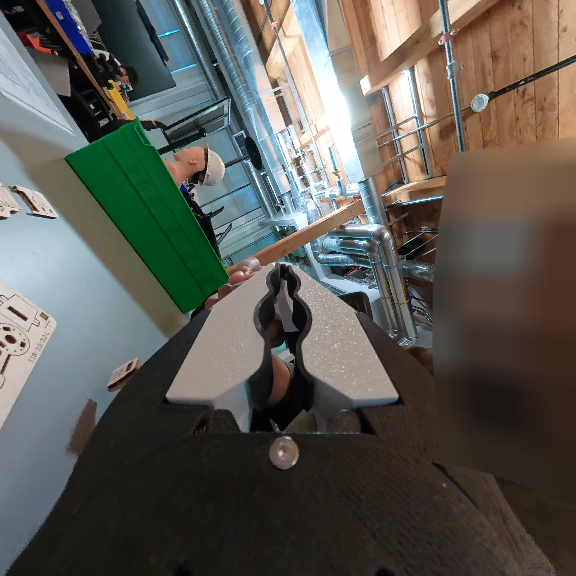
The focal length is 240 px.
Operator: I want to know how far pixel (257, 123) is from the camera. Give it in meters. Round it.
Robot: 4.81 m
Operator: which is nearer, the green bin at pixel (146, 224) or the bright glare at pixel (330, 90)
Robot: The green bin
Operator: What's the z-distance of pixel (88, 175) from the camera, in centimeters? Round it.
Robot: 31 cm
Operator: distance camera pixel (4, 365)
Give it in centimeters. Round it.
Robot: 10 cm
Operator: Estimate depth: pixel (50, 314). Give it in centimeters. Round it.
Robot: 14 cm
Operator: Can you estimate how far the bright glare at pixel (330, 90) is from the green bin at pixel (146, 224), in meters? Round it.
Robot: 2.83 m
